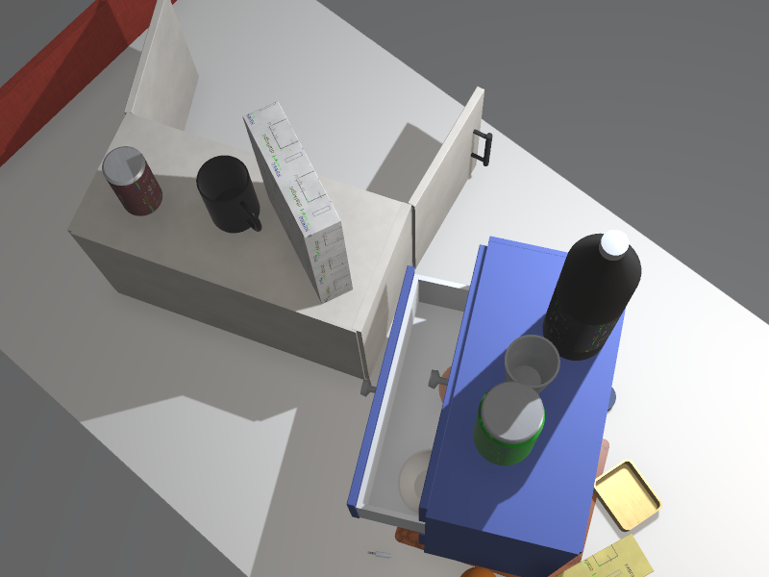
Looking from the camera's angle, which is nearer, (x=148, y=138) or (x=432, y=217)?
(x=148, y=138)

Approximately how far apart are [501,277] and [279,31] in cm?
92.1

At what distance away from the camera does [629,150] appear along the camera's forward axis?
9.277ft

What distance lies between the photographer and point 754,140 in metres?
2.83

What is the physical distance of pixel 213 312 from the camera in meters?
1.81

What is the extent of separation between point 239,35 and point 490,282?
0.95 metres

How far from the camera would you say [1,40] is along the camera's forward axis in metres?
3.01

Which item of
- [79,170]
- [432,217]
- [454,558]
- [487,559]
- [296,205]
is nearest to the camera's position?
[296,205]

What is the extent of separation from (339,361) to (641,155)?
53.72 inches

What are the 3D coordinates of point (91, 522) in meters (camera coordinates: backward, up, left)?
(-2.533, -0.567, 0.710)

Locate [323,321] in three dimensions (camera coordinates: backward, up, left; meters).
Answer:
(-1.613, -0.051, 0.094)

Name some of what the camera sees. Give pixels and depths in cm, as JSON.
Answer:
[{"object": "mug", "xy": [225, 187], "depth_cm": 167.7}, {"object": "box", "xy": [300, 201], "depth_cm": 138.7}]

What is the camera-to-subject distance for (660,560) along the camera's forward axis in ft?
5.73

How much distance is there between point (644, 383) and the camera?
1.85 meters

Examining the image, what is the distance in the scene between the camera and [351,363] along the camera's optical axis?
1795mm

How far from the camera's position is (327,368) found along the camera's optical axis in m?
1.88

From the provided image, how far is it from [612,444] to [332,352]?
0.51 meters

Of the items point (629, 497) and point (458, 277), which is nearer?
point (629, 497)
